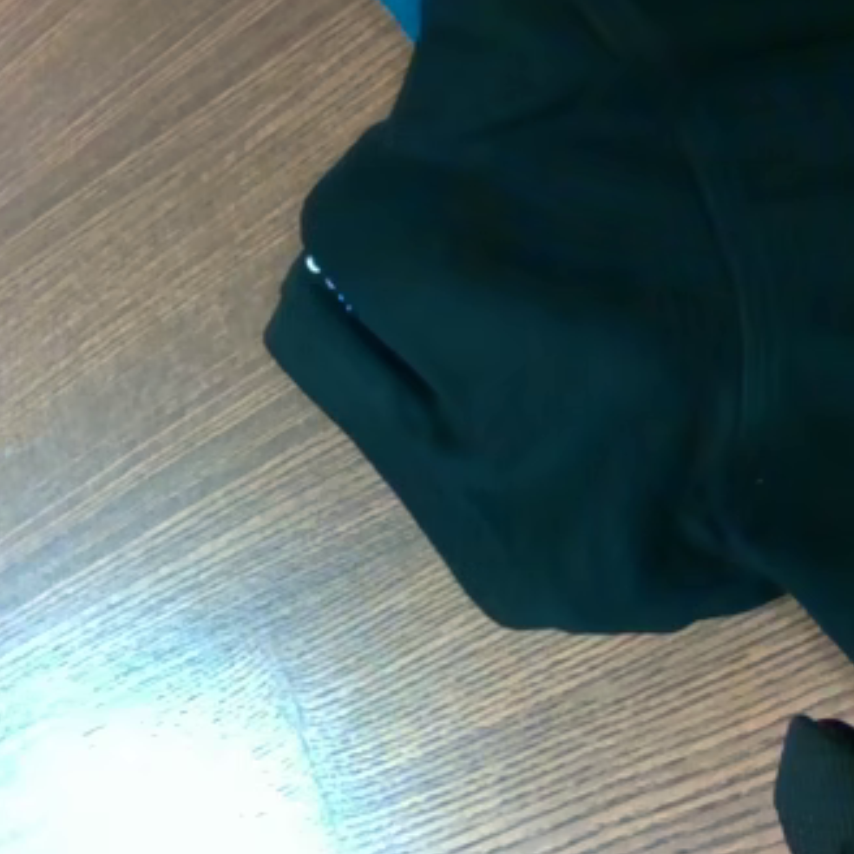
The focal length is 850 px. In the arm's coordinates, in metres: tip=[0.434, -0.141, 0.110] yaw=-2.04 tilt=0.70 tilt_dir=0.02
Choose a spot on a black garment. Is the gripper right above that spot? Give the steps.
Black garment: at (769, 243)
Where the gripper would land: (577, 672)
Offset right in the picture: about 0.050 m
Offset up in the picture: about 0.097 m
Picture right, in the arm's axes = (cos(yaw), sin(yaw)) = (cos(-2.04), sin(-2.04)) = (-0.452, -0.892)
Picture up, in the arm's axes = (-sin(yaw), cos(yaw)) = (0.892, -0.452)
Move = offset right * picture right + offset up * picture up = 0.050 * (-0.452, -0.892) + 0.097 * (0.892, -0.452) = (0.064, -0.088) m
Target = tip + move = (0.434, -0.141) + (0.064, -0.088) = (0.498, -0.229) m
Distance to move = sqrt(0.064^2 + (-0.088)^2) = 0.109 m
Lined up (within 0.02 m)? 0.109 >= 0.02, so no
